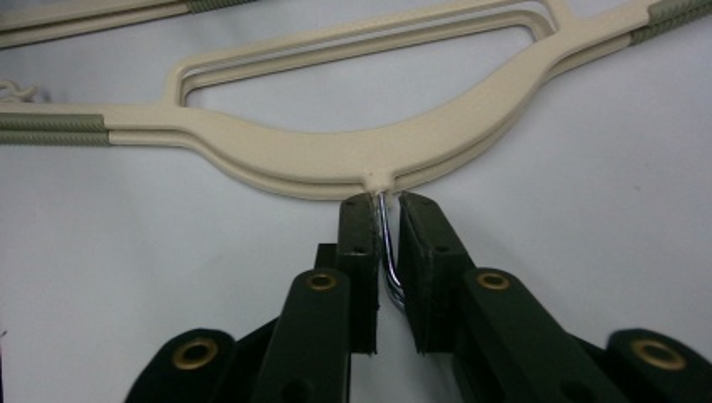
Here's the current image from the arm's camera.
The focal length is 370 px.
Check which of the spot at (484,304) and the spot at (276,173) is farther from the camera.
(a) the spot at (484,304) (b) the spot at (276,173)
(b) the spot at (276,173)
Judge whether the spot at (323,163) lies more than 80 millimeters away from the camera.
(a) No (b) Yes
(b) Yes
Estimate how far the spot at (600,254) lies from the spot at (276,173) in the physical scene.
(a) 149 millimeters (b) 223 millimeters (c) 100 millimeters (d) 334 millimeters
(c) 100 millimeters
please estimate depth for the spot at (600,254)
(a) 182 millimeters (b) 102 millimeters (c) 58 millimeters
(b) 102 millimeters
Would you say the spot at (286,158) lies more than 300 millimeters from where the camera is?
(a) No (b) Yes
(a) No
Camera distance of the spot at (62,113)?
(a) 347 millimeters (b) 223 millimeters (c) 143 millimeters (d) 539 millimeters
(c) 143 millimeters
